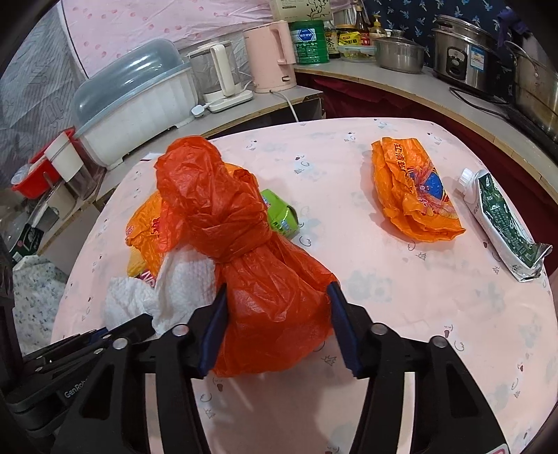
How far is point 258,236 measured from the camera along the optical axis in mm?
118

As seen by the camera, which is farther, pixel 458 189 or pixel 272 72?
pixel 272 72

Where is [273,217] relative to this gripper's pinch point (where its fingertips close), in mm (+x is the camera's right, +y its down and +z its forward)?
(-6, -51, 43)

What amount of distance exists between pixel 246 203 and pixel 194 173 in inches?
1.34

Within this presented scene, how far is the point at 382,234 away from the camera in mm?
173

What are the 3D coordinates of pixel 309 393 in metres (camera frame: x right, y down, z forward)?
(0.018, 0.101, 0.110)

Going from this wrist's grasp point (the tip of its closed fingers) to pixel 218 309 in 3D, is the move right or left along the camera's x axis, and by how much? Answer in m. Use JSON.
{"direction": "left", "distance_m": 0.030}

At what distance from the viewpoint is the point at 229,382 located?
0.398 feet

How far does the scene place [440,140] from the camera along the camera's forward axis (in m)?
0.240

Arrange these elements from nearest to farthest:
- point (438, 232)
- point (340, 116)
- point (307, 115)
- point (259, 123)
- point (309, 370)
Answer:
point (309, 370)
point (438, 232)
point (259, 123)
point (307, 115)
point (340, 116)

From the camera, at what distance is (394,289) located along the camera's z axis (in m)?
0.141

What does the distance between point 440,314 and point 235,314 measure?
5.62 inches

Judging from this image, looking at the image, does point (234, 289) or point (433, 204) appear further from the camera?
point (433, 204)

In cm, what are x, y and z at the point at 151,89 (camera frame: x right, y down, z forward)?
(-33.6, -37.8, 39.1)

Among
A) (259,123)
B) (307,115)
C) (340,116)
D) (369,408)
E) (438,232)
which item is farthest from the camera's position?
(340,116)

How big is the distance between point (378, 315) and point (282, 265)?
8.2 centimetres

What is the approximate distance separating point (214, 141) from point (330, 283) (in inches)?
13.58

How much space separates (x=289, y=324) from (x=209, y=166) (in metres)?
0.094

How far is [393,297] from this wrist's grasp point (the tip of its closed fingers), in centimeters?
8.3

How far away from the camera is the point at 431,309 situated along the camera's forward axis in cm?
12.4

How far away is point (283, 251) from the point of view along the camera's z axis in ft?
0.413

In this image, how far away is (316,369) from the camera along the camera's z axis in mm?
120

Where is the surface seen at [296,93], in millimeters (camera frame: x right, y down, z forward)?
(47, -409, 533)

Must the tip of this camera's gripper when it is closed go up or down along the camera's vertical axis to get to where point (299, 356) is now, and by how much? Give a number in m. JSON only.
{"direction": "down", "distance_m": 0.029}

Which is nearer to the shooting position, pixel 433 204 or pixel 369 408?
pixel 369 408

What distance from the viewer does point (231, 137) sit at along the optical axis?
1.143 feet

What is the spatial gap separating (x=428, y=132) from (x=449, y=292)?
0.875ft
